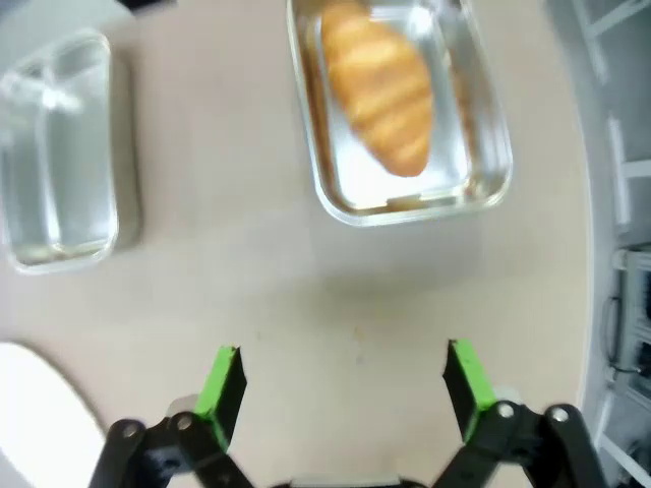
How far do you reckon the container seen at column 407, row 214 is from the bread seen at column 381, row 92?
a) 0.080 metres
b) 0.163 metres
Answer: a
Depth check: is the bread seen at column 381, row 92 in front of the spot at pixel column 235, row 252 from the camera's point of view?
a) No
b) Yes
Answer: b
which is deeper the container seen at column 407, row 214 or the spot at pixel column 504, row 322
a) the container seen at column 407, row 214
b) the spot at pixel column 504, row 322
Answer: b
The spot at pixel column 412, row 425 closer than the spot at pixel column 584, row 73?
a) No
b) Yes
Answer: b
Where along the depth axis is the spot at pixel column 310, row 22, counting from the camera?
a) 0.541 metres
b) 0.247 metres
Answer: b
